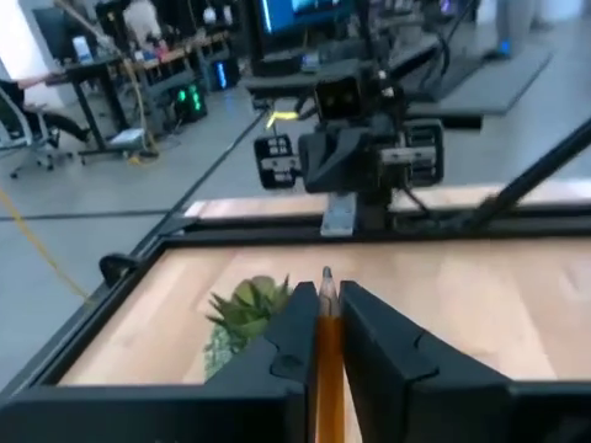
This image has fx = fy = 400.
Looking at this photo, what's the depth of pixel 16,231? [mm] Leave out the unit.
3036

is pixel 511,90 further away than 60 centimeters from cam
Yes

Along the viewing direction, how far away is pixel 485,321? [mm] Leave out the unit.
445

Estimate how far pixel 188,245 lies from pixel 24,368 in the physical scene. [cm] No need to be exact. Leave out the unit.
155

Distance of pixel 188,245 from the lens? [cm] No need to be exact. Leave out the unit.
69

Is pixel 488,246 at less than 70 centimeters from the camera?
Yes

